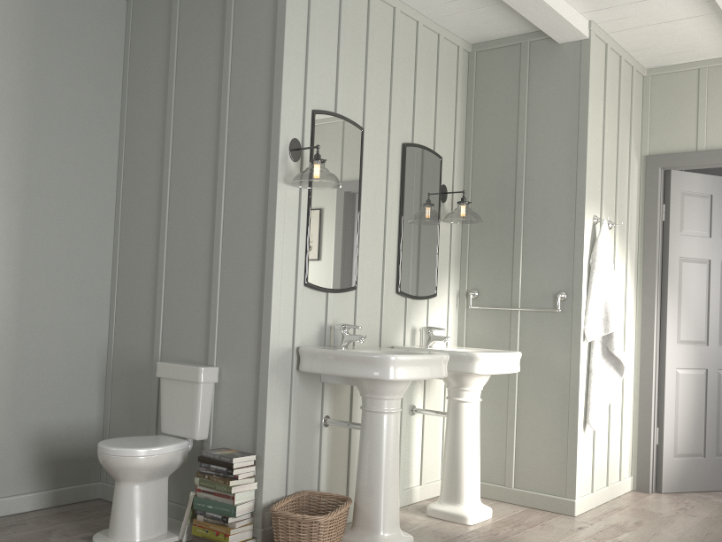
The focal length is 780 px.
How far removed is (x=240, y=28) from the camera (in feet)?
12.2

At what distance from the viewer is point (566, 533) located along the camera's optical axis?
407 cm

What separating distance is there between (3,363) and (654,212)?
13.4ft

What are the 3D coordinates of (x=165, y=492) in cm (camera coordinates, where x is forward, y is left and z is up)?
(352, 90, -102)

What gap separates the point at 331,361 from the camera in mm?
3478

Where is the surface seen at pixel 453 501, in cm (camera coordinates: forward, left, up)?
(419, -48, -122)

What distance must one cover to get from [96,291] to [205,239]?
0.78m

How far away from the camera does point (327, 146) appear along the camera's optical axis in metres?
3.80

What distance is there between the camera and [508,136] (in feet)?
15.9

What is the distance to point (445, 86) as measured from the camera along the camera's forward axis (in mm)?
4778

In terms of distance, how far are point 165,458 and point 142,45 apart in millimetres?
2209

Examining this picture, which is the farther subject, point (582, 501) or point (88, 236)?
point (582, 501)

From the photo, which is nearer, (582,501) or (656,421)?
(582,501)

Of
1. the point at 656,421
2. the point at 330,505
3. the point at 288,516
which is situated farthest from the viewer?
the point at 656,421

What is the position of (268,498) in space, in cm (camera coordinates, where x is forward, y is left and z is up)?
(347, 41, -102)

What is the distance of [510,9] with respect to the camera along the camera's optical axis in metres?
4.43

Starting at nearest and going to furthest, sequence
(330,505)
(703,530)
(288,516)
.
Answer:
(288,516) < (330,505) < (703,530)

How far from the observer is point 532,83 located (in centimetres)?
478

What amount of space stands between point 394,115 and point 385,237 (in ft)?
2.20

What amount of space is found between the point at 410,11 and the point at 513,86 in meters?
0.83

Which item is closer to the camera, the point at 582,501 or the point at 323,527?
the point at 323,527

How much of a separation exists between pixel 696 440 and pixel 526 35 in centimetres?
285

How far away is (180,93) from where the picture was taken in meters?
3.95
